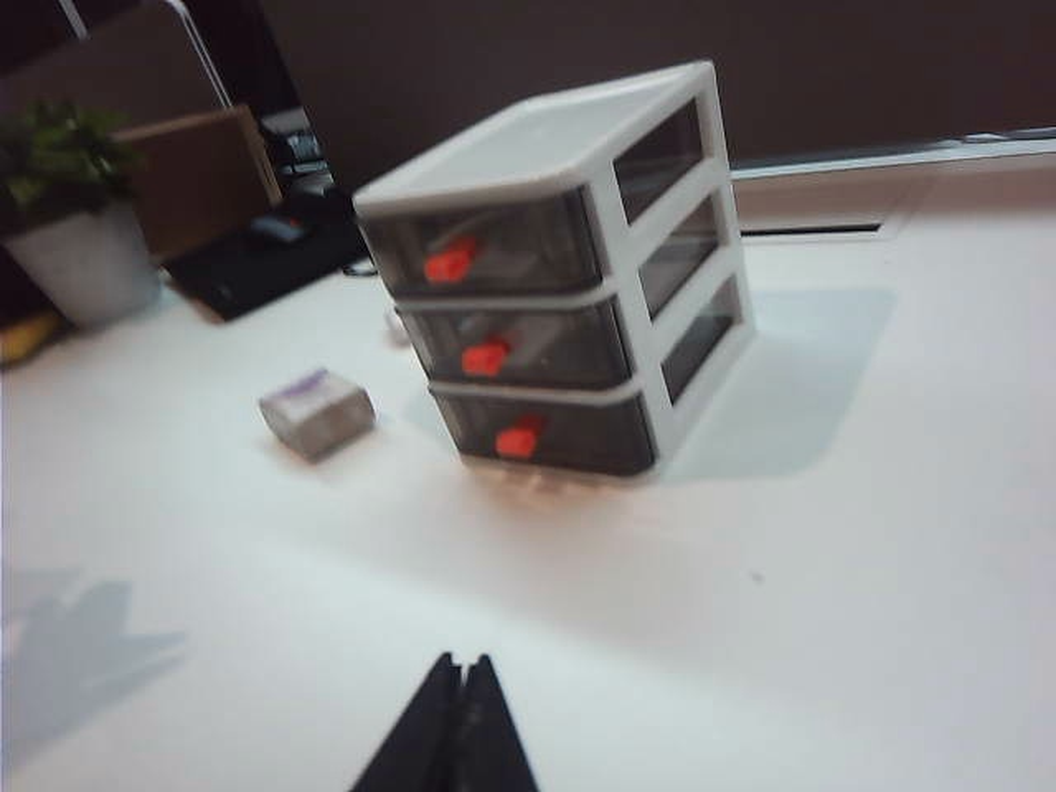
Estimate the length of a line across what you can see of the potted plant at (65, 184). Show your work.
Actual size: about 26.6 cm
Edge pixels: (51, 103), (91, 323)
Apparent size = sqrt((91 - 51)^2 + (323 - 103)^2) = 224 px
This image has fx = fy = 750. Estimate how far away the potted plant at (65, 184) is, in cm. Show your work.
Distance = focal length * actual size / apparent size = 750 * 26.6 / 224 = 89.1 cm
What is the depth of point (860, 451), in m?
0.346
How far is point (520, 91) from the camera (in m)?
0.805
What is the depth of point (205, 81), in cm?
113.5
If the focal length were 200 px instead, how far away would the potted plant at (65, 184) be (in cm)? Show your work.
Distance = focal length * actual size / apparent size = 200 * 26.6 / 224 = 23.8 cm
